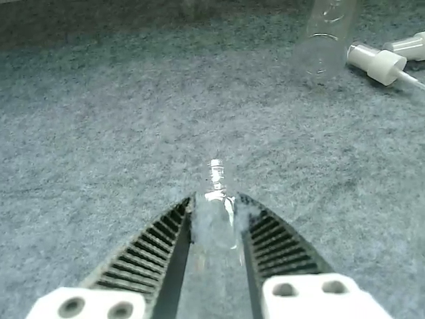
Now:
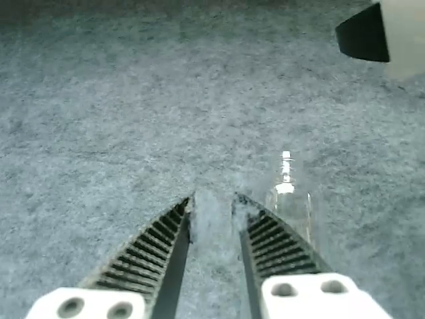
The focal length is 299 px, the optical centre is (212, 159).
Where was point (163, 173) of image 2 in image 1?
[100, 199]
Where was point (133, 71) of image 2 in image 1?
[64, 101]
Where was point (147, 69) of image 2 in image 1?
[80, 97]
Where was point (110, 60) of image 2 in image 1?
[41, 93]
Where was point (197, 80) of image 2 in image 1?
[130, 102]
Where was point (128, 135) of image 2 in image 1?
[63, 165]
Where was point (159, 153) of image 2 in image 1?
[95, 180]
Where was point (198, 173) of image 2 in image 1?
[136, 193]
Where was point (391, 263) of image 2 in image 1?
[325, 251]
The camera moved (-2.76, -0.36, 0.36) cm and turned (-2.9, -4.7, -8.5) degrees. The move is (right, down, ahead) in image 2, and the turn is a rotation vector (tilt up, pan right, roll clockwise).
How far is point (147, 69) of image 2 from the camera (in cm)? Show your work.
In image 1: (80, 97)
Lens distortion: small
With the camera's turn undone = (80, 97) rotated by (2.9, 4.7, 8.5) degrees = (118, 66)
Shift in x = 118 − 147 = -29 px
Pixels from centre = 118 − 212 = -94 px
Depth = (focal length × move right − pixels from centre × move ahead) ÷ shift = (299 × (-2.76) − (-94) × 0.36) ÷ (-29) = (-825.24 − (-33.84)) ÷ (-29) = -791.4 ÷ (-29) = 27.3 cm
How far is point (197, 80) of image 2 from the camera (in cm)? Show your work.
In image 1: (130, 102)
Lens distortion: small
With the camera's turn undone = (130, 102) rotated by (2.9, 4.7, 8.5) degrees = (165, 78)
Shift in x = 165 − 197 = -32 px
Pixels from centre = 165 − 212 = -47 px
Depth = (focal length × move right − pixels from centre × move ahead) ÷ shift = (299 × (-2.76) − (-47) × 0.36) ÷ (-32) = (-825.24 − (-16.92)) ÷ (-32) = -808.32 ÷ (-32) = 25.3 cm
